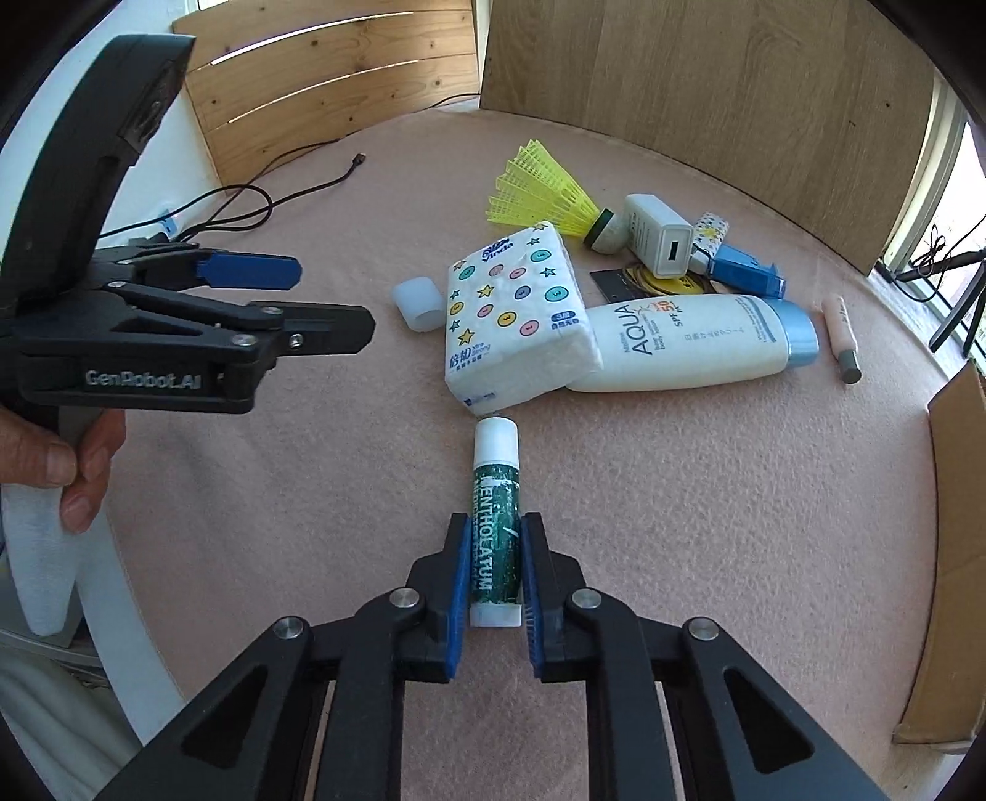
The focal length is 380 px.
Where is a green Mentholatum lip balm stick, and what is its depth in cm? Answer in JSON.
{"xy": [495, 542], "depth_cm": 10.8}
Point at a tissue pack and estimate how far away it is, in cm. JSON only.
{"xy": [517, 314], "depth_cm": 12.7}
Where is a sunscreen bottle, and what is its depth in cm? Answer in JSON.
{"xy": [690, 345], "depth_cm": 13.9}
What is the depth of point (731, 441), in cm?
14.3
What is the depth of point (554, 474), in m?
0.138
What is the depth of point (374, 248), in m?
0.215
